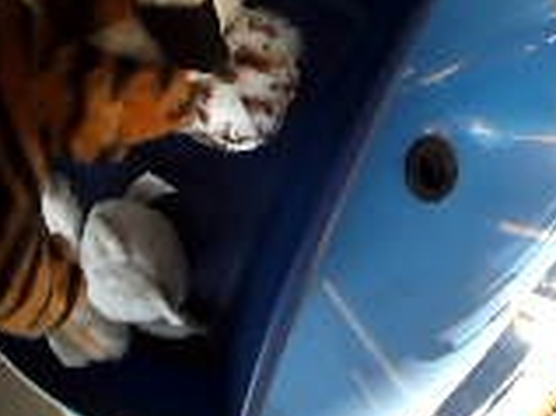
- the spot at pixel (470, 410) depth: 12.4 inches.
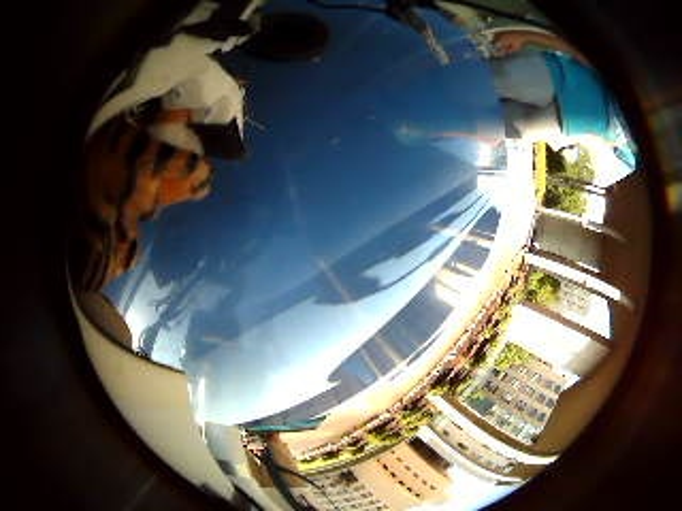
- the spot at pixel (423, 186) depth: 6.3 inches.
